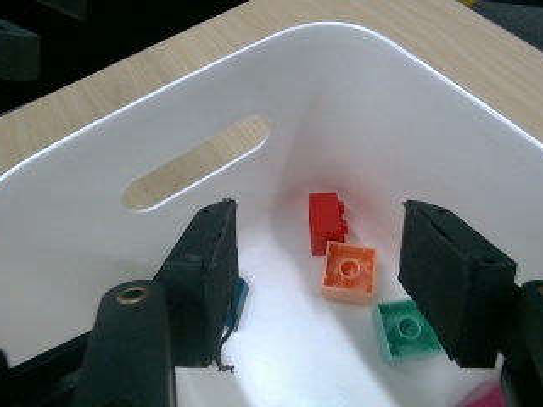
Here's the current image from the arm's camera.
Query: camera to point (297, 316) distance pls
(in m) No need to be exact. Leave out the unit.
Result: 0.24
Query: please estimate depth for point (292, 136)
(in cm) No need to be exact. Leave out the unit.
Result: 21
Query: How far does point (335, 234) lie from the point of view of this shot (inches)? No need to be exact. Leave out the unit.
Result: 9
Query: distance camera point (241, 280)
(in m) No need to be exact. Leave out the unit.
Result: 0.24
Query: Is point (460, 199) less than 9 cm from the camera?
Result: no
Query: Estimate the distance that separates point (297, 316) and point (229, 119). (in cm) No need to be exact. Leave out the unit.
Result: 13
